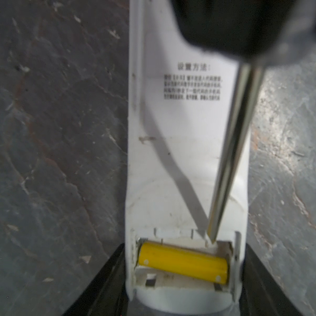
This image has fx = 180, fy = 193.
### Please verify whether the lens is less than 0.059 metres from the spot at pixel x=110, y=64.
no

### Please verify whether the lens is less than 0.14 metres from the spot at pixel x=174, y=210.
yes

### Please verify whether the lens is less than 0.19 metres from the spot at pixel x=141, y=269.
yes

